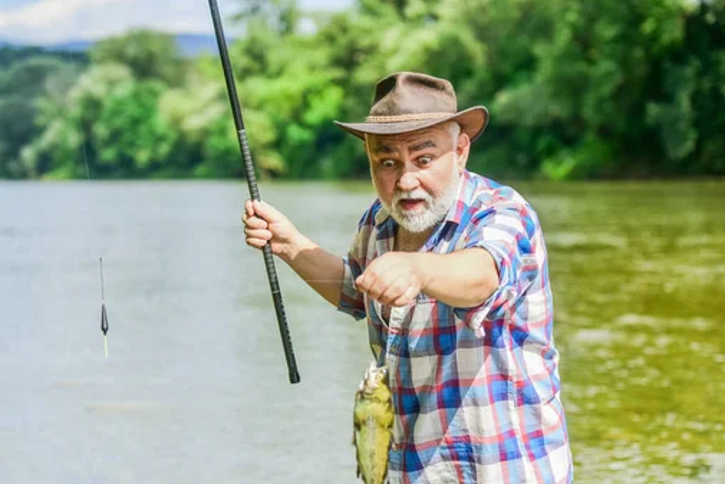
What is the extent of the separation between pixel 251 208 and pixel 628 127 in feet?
156

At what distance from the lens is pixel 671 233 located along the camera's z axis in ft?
72.7

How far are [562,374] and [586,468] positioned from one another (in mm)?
2535

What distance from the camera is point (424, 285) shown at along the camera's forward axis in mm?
2661

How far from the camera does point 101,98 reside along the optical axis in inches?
993

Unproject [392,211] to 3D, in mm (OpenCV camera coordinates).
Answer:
(65, -65, 3062)

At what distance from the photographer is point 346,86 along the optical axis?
3011 inches

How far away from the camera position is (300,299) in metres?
14.0

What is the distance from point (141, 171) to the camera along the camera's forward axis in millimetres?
76537

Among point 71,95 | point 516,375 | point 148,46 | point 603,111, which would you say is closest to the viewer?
point 516,375

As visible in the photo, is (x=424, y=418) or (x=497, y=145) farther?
(x=497, y=145)

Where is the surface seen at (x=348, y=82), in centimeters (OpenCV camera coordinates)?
(-78, -861, 7624)

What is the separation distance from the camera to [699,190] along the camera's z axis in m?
39.2

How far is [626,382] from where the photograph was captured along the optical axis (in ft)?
29.1

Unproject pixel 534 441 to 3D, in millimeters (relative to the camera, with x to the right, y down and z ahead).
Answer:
(378, 437, 3083)

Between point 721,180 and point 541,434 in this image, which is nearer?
point 541,434

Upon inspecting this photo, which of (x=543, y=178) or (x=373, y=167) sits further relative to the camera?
(x=543, y=178)

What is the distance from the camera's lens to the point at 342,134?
74.0 metres

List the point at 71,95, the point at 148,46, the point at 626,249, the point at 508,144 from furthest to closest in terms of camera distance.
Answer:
1. the point at 508,144
2. the point at 148,46
3. the point at 626,249
4. the point at 71,95

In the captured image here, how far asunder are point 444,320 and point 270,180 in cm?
6865

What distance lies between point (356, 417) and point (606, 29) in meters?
46.1

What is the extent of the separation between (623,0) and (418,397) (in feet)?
152

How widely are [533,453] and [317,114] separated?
7180cm
